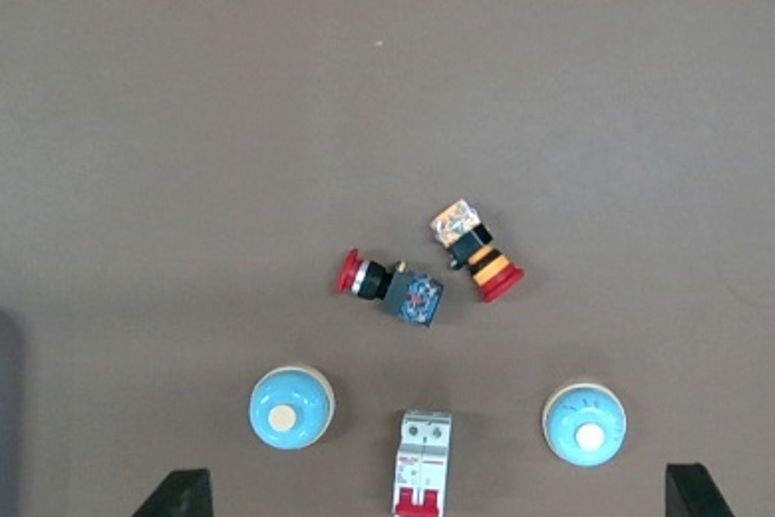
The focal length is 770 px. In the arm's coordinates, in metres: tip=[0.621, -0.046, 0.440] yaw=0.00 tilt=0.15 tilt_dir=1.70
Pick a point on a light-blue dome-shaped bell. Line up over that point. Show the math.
Light-blue dome-shaped bell: pixel (293, 400)
Where the gripper would land: (481, 294)
Error right in the picture ~ -0.140 m
Error up in the picture ~ -0.075 m
Picture right, in the arm's axes = (cos(yaw), sin(yaw)) = (cos(0.00), sin(0.00)) = (1.000, 0.000)
Picture up, in the arm's axes = (-sin(yaw), cos(yaw)) = (0.000, 1.000)
Move = error right * picture right + error up * picture up = -0.140 * (1.000, 0.000) + (-0.075) * (0.000, 1.000) = (-0.140, -0.075) m
Target = tip + move = (0.621, -0.046) + (-0.140, -0.075) = (0.481, -0.121) m
Length of the move = sqrt((-0.140)**2 + (-0.075)**2) = 0.159 m
Lined up to begin with (within 0.02 m)? 0.159 >= 0.02, so no
